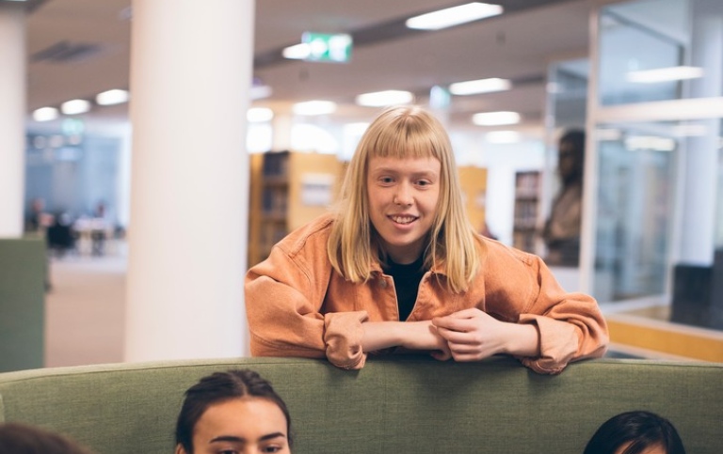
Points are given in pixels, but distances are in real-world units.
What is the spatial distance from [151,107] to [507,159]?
20168mm

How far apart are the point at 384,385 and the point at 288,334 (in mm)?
280

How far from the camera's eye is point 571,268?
341 inches

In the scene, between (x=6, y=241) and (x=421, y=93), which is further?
(x=421, y=93)

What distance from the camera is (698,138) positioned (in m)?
7.32

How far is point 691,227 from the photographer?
25.3ft

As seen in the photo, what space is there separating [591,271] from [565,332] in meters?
5.55

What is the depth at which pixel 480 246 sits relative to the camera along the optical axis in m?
2.15

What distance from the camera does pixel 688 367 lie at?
2.14 metres

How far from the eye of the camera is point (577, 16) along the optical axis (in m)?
8.06

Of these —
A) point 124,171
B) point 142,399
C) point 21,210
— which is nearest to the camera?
point 142,399

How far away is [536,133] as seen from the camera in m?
20.7

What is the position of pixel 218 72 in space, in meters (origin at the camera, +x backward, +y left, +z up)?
(-4.14, 0.73, 0.79)

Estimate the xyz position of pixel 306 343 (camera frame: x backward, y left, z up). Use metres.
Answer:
(-2.00, 0.14, -0.29)

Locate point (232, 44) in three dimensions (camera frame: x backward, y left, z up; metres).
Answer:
(-4.19, 0.67, 0.94)

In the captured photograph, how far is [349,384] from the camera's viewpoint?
204 centimetres

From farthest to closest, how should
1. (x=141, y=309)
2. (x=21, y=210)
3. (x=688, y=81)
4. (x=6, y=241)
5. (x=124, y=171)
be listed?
1. (x=124, y=171)
2. (x=21, y=210)
3. (x=688, y=81)
4. (x=6, y=241)
5. (x=141, y=309)

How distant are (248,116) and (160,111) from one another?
0.48m

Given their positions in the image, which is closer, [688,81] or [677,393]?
[677,393]

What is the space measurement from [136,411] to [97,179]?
25697mm

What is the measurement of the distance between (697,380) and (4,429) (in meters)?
1.84

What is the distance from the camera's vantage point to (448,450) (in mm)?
2088
